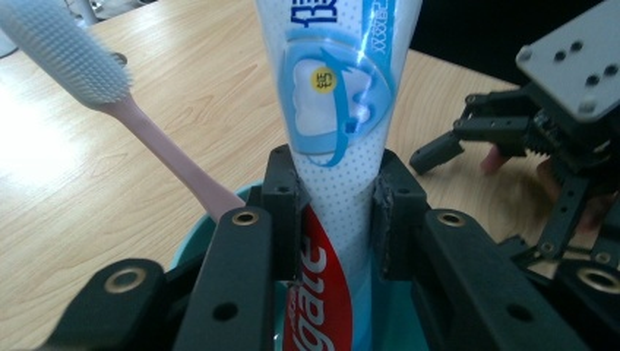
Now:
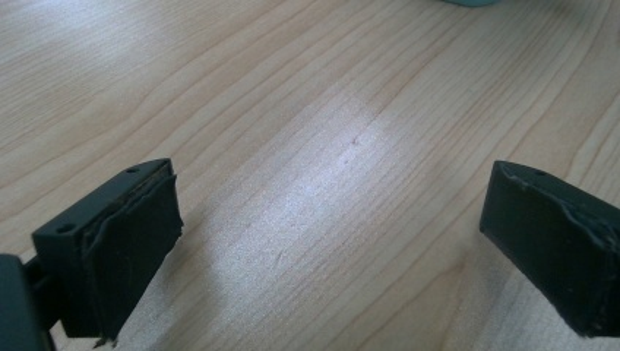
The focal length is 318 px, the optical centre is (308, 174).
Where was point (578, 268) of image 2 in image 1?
on the gripper
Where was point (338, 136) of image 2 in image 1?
out of view
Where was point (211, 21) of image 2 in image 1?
out of view
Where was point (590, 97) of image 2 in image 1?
out of view
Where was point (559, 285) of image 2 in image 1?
on the gripper
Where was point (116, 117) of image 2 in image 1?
out of view
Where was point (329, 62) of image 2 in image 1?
out of view
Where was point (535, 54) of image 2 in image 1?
out of view
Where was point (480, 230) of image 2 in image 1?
out of view
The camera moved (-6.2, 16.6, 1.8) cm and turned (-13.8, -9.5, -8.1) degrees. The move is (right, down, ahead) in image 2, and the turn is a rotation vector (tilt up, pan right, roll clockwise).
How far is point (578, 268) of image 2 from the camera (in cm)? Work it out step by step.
Match in image 1: it moves with the camera, so can't triangulate
Estimated depth ≈ 6.3 cm
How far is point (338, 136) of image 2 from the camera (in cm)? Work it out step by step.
Match in image 1: out of view, so can't triangulate
Estimated depth ≈ 12.1 cm
